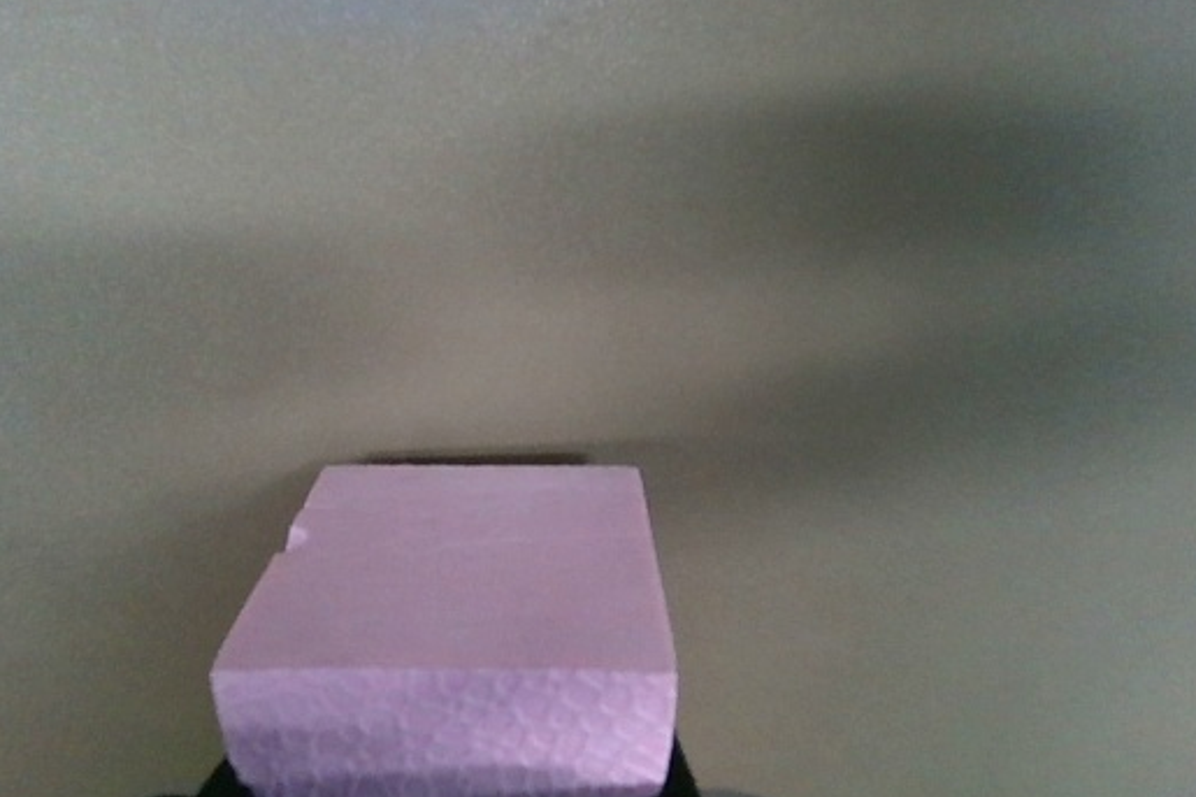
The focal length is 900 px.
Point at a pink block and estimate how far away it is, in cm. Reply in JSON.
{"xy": [447, 672], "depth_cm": 11.5}
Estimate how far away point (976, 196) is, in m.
0.18
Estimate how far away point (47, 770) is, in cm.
19.0
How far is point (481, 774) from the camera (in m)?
0.12
